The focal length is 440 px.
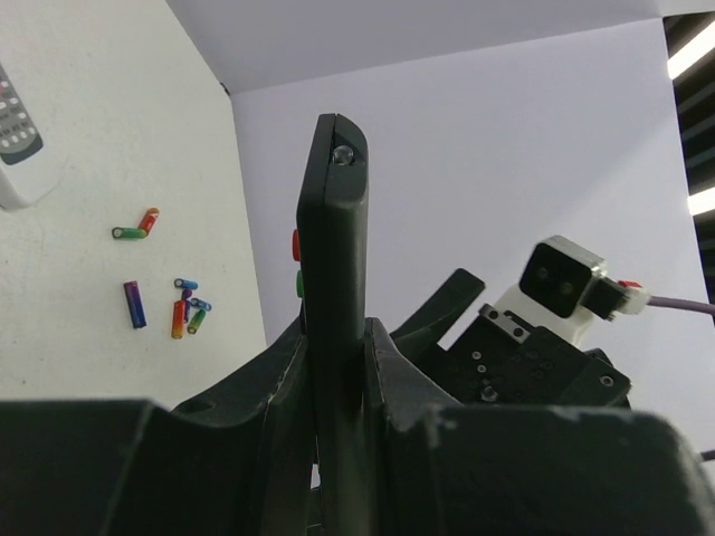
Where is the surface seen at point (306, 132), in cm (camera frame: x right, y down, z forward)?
(-10.2, -29.6, 92.2)

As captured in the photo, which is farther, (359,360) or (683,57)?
(683,57)

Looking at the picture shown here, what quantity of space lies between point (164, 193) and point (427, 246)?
1.715ft

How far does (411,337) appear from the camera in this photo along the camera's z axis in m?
0.251

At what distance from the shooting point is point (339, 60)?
879mm

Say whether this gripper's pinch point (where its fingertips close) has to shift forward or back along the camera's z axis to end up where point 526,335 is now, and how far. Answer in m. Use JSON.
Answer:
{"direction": "forward", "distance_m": 0.129}

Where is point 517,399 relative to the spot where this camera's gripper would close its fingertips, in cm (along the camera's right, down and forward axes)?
(10.0, 5.7, 10.6)

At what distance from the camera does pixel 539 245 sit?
11.23 inches

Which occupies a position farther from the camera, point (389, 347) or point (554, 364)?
point (554, 364)

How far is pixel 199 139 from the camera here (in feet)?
2.184

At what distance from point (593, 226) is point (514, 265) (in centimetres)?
17.8

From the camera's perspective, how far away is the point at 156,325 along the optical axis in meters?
0.438

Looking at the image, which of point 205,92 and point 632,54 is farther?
point 632,54

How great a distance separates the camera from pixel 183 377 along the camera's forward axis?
0.475 metres

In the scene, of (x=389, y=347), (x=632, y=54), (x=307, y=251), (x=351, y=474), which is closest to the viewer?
(x=351, y=474)

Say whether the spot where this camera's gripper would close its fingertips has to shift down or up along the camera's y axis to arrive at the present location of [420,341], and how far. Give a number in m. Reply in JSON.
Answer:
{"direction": "down", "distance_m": 0.023}

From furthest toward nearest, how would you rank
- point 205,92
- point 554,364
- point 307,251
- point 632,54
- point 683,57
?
1. point 683,57
2. point 632,54
3. point 205,92
4. point 554,364
5. point 307,251

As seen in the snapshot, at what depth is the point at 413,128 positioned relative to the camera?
911mm

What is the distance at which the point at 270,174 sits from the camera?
91.4 cm

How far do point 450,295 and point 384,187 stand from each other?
25.38 inches

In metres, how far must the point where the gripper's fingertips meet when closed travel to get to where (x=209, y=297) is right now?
0.482

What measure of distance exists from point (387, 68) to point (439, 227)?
1.183 feet

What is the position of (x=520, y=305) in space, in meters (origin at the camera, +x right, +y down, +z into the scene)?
(0.111, 0.022, 0.295)

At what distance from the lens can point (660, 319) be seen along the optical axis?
841mm

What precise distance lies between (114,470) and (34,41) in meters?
0.418

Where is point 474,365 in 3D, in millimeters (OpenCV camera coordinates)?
(76, 59, 279)

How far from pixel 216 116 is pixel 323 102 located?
0.822ft
